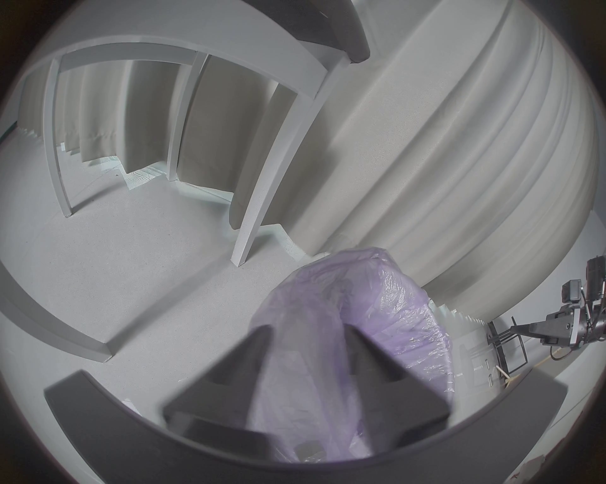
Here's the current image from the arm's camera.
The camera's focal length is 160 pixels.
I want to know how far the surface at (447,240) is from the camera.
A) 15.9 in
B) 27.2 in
A
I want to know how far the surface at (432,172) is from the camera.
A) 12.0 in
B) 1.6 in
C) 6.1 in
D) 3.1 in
A
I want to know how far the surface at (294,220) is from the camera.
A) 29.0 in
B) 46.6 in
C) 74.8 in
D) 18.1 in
D
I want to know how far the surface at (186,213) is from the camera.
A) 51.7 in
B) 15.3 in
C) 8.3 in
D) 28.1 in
B
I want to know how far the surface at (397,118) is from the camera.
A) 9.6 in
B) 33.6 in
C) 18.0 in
A
